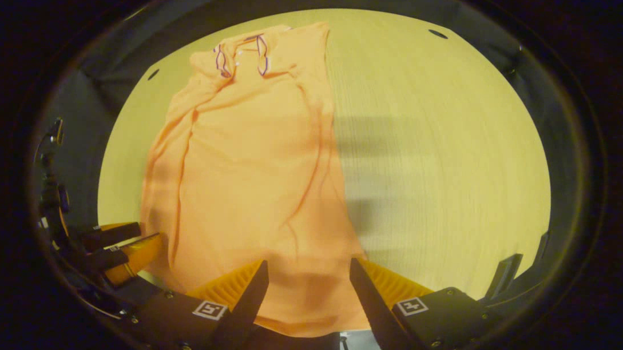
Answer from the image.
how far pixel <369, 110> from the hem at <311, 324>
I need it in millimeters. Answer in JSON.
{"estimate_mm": 259}
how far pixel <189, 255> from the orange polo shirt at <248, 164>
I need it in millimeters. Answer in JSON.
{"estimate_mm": 141}
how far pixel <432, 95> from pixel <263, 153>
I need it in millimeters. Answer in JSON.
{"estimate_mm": 221}
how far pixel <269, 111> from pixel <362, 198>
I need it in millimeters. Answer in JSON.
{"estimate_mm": 143}
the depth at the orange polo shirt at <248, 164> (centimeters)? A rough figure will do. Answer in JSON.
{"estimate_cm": 17}
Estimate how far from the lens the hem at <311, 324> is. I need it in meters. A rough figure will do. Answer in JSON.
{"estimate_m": 0.12}
